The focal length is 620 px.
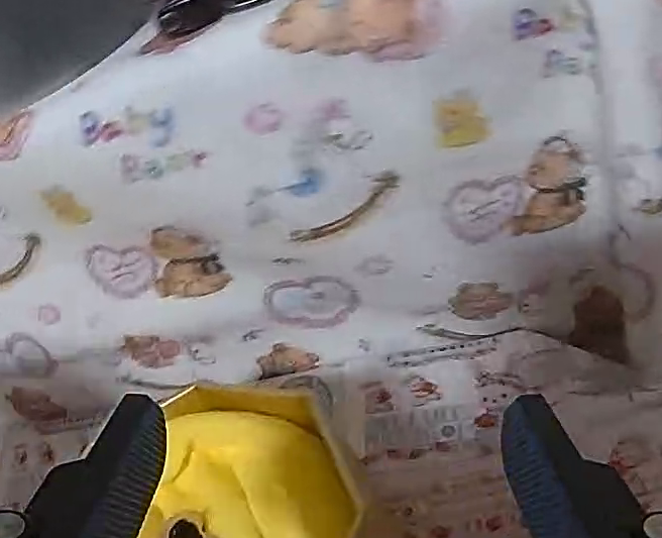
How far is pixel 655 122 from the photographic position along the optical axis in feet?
0.525

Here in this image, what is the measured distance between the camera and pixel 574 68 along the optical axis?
6.73 inches

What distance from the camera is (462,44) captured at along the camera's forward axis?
0.529 feet

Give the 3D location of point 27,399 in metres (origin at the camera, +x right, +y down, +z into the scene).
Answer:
(-0.145, 0.063, 0.268)

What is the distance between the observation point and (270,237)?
202 millimetres

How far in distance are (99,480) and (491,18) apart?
0.481ft

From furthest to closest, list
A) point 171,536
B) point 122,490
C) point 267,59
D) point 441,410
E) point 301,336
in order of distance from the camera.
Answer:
point 301,336
point 441,410
point 171,536
point 267,59
point 122,490

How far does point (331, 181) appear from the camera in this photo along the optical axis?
0.611 feet

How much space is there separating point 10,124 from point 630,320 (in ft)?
0.753

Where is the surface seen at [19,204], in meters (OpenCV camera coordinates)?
(-0.110, -0.022, 0.198)

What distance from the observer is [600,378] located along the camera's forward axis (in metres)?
0.210

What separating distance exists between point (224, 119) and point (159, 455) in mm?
101

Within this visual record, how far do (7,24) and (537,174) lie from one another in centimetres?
18.6

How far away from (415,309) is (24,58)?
0.168 m

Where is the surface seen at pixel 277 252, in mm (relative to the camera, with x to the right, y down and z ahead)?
(-18, -5, 209)

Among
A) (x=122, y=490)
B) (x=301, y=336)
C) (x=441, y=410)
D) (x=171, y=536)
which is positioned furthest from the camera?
(x=301, y=336)

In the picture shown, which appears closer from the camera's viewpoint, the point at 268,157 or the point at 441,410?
the point at 268,157

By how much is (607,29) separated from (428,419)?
14.5cm

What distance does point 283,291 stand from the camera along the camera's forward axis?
0.747 ft

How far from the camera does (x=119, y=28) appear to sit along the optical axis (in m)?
0.202

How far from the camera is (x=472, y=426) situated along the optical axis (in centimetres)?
21.3

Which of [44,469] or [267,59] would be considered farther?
[44,469]
